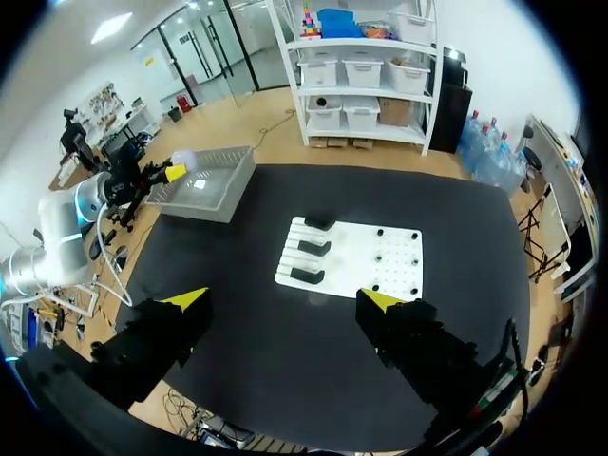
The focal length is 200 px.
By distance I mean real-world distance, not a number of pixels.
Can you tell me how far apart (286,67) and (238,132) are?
125.4 centimetres

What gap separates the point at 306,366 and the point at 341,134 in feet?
5.68

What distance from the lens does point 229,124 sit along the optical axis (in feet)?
8.20

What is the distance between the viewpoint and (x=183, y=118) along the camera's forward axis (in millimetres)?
3299

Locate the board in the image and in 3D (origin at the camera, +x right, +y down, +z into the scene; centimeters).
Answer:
(394,271), at (20.1, 9.7, 34.8)

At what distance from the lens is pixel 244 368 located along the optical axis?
30.6 centimetres

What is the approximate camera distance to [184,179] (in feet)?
2.21

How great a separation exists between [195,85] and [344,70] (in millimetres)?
3457

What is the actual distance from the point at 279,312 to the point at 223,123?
2.88 meters

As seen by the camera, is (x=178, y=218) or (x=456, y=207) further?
(x=178, y=218)

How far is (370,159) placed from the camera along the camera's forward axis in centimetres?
158.2

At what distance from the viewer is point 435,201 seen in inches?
16.08

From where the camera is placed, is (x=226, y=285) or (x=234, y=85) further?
(x=234, y=85)

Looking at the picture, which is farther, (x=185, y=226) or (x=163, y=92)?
(x=163, y=92)

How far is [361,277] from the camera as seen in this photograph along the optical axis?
1.175 ft

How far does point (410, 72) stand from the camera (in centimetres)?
90.2

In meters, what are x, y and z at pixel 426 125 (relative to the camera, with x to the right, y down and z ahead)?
(1.266, -0.906, 1.424)

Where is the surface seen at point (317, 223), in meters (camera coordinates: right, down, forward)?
(0.054, 0.004, 0.417)
